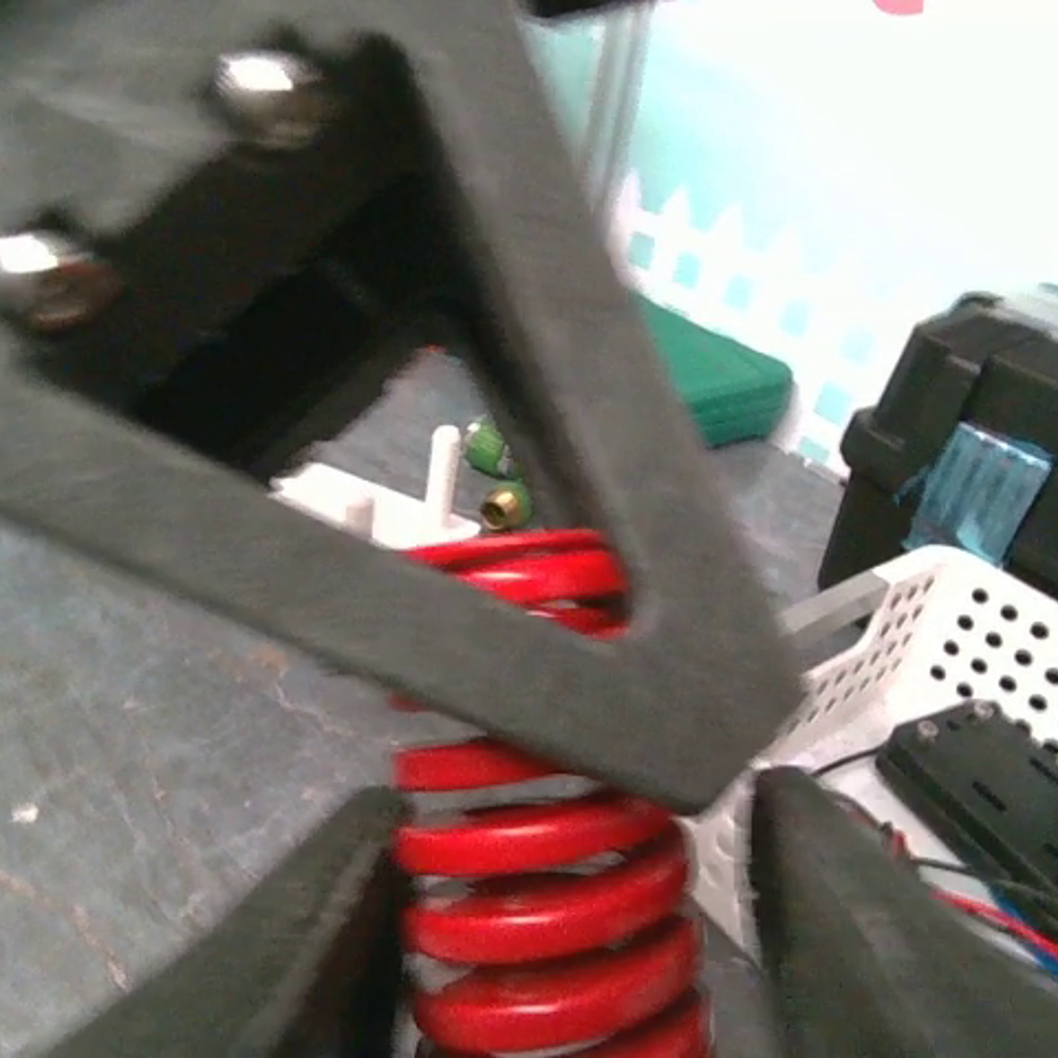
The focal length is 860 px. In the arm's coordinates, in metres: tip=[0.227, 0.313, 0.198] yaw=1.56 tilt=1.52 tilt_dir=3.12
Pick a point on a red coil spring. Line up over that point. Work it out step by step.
Red coil spring: pixel (574, 946)
Going straight down, the gripper lands at: (559, 820)
Offset right in the picture: about -0.001 m
Offset up in the picture: about -0.021 m
Picture right, in the arm's axes = (cos(yaw), sin(yaw)) = (cos(1.56), sin(1.56)) = (0.011, 1.000)
Picture up, in the arm's axes = (-sin(yaw), cos(yaw)) = (-1.000, 0.011)
Move = offset right * picture right + offset up * picture up = -0.001 * (0.011, 1.000) + (-0.021) * (-1.000, 0.011) = (0.021, -0.001) m
Target = tip + move = (0.227, 0.313) + (0.021, -0.001) = (0.248, 0.312) m
Length of the move = sqrt(0.021^2 + (-0.001)^2) = 0.021 m
Lined up before the move (within 0.02 m)? 0.021 >= 0.02, so no
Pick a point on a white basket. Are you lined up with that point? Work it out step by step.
White basket: pixel (957, 629)
Going straight down, the gripper lands at: (559, 820)
Offset right in the picture: about 0.217 m
Offset up in the picture: about 0.267 m
Picture right, in the arm's axes = (cos(yaw), sin(yaw)) = (cos(1.56), sin(1.56)) = (0.011, 1.000)
Picture up, in the arm's axes = (-sin(yaw), cos(yaw)) = (-1.000, 0.011)
Move = offset right * picture right + offset up * picture up = 0.217 * (0.011, 1.000) + 0.267 * (-1.000, 0.011) = (-0.265, 0.220) m
Target = tip + move = (0.227, 0.313) + (-0.265, 0.220) = (-0.038, 0.533) m
Length of the move = sqrt((-0.265)^2 + 0.220^2) = 0.344 m
Lined up (within 0.02 m)? 0.344 >= 0.02, so no
